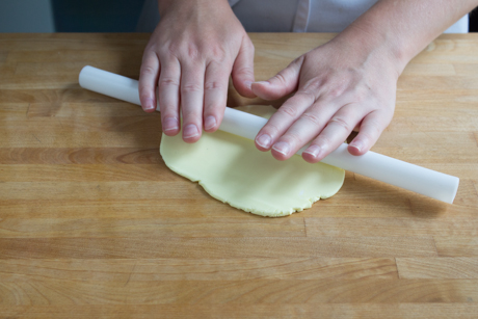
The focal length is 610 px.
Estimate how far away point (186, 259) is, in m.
0.52
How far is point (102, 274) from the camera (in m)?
0.51
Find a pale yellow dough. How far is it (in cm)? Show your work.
Location: (249, 171)
Endpoints: (160, 149), (335, 192)
Size in the image = √((335 - 160)² + (192 - 149)²) = 180 px
Real size ≈ 16.9 cm
Depth = focal length · real size / size in the image = 610 · 16.9 / 180 = 57.3 cm
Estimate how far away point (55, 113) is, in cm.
63.5
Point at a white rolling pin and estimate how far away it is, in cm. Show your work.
Location: (335, 159)
Endpoints: (82, 75), (456, 190)
Size in the image = √((456 - 82)² + (190 - 75)²) = 391 px
Real size ≈ 35.5 cm
Depth = focal length · real size / size in the image = 610 · 35.5 / 391 = 55.4 cm
